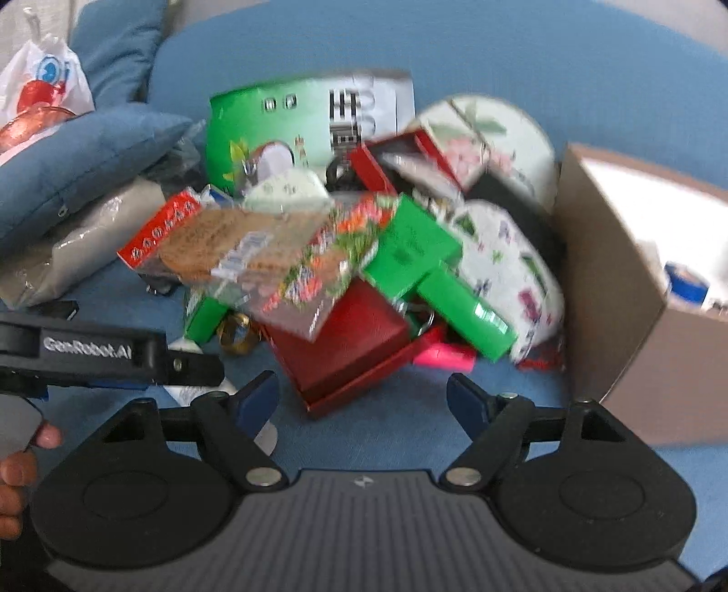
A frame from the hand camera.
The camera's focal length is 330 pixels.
Is the surface at (x=346, y=320) nearer than 30 centimetres to the camera or not? True or false?
True

Estimate how far from the lens the surface at (x=149, y=344) is.
11.4 centimetres

How far does the camera sit from the surface at (x=343, y=136)?
38.2 centimetres

From the camera's point of view, is the surface at (x=508, y=73) more than 60 centimetres away? True or false?
False

Which is the far one, the surface at (x=215, y=133) or the surface at (x=548, y=293)?
The surface at (x=215, y=133)

From the camera, how far is the surface at (x=386, y=319)?
19.3 centimetres

how far is it the surface at (x=346, y=320) to the surface at (x=343, y=136)
28.2 centimetres

how far away is the surface at (x=548, y=293) from the surface at (x=215, y=133)
44.7 centimetres

